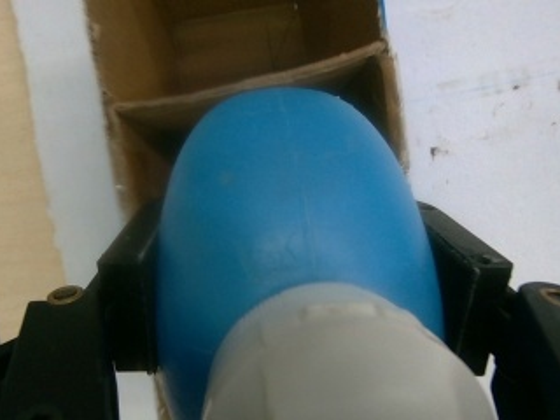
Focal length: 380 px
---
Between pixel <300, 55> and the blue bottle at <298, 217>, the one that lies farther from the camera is pixel <300, 55>.
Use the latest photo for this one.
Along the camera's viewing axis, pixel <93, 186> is 298 millimetres out.
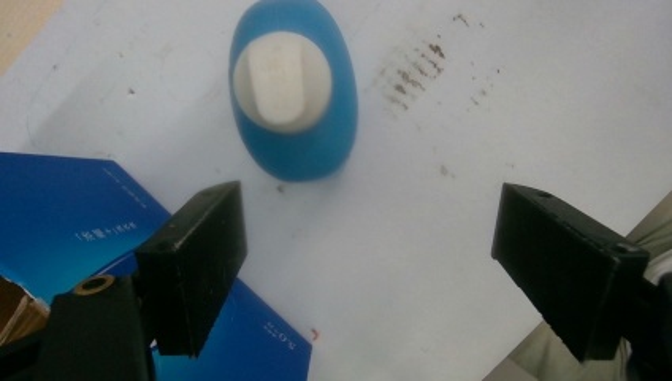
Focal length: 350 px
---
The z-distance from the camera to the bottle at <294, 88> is 104 millimetres.
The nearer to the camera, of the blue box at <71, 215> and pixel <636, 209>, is the blue box at <71, 215>.
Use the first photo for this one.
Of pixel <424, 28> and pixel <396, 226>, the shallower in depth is pixel <396, 226>.
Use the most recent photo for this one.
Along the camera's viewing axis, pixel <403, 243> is 308 millimetres out.
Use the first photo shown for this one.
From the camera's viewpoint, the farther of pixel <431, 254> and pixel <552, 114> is pixel <552, 114>.
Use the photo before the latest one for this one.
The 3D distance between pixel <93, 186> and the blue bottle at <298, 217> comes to 274 millimetres.
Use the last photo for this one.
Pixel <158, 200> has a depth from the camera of 305 millimetres.
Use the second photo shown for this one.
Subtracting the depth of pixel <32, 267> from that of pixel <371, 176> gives 147 millimetres.
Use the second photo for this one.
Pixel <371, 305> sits 312 millimetres from the camera.
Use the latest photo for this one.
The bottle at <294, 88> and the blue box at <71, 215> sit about 183 millimetres from each other.
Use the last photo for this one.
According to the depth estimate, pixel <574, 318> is 75 millimetres from the camera.
